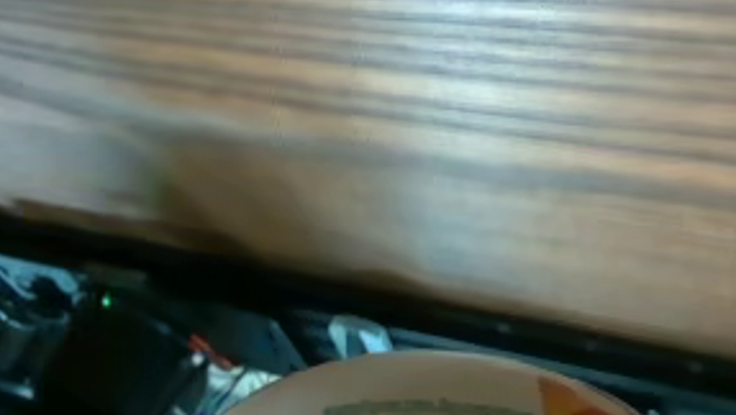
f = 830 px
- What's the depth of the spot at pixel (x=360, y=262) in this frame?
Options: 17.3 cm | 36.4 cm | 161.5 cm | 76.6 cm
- 36.4 cm
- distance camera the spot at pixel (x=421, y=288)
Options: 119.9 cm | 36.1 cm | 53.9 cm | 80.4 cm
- 36.1 cm
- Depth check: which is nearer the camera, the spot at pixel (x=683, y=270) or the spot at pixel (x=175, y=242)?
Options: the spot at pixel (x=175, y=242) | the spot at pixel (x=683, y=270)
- the spot at pixel (x=683, y=270)
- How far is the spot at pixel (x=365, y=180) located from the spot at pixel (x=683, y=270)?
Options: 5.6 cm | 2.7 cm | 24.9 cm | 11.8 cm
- 11.8 cm
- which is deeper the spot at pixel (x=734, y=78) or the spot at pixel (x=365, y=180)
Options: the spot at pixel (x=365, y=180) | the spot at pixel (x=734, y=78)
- the spot at pixel (x=365, y=180)
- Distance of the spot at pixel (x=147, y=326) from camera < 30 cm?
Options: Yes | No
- No
